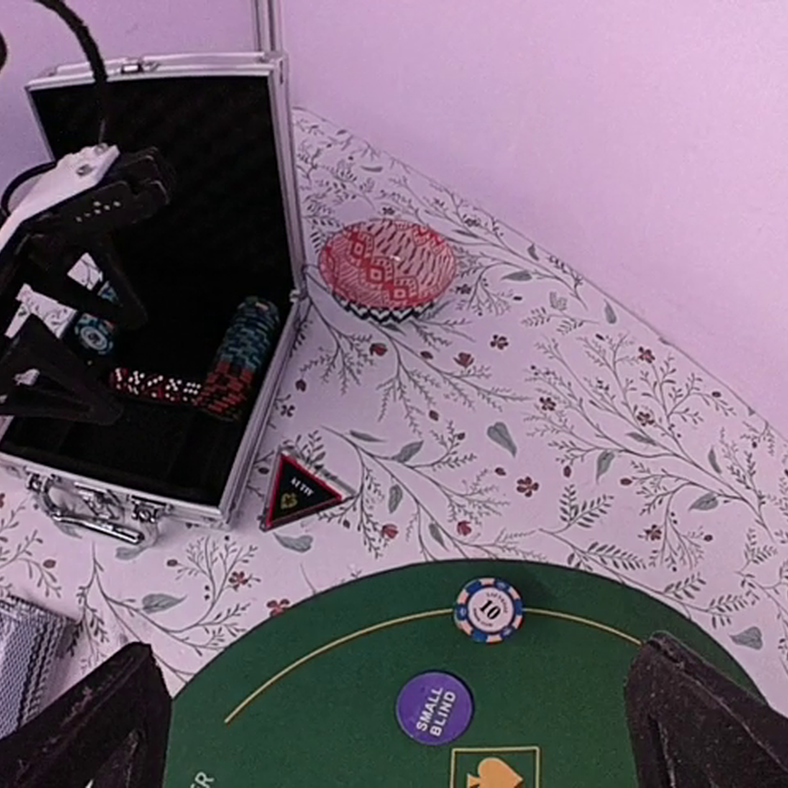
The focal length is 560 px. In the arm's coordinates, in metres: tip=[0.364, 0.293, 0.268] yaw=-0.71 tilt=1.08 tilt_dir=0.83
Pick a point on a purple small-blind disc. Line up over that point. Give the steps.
Purple small-blind disc: at (437, 706)
Going straight down, the gripper lands at: (375, 729)
Gap right in the image ≈ 0.038 m
Gap up in the image ≈ 0.014 m
Image right, in the arm's axes = (cos(yaw), sin(yaw)) = (cos(-0.71), sin(-0.71)) = (0.758, -0.652)
Image up, in the arm's axes = (-sin(yaw), cos(yaw)) = (0.652, 0.758)
Move = gap right × image right + gap up × image up = 0.038 × (0.758, -0.652) + 0.014 × (0.652, 0.758) = (0.038, -0.014) m
Target = tip + move = (0.364, 0.293) + (0.038, -0.014) = (0.402, 0.279) m
Length of the move = √(0.038² + (-0.014)²) = 0.040 m
Lined up already (within 0.02 m)? 0.040 ≥ 0.02, so no
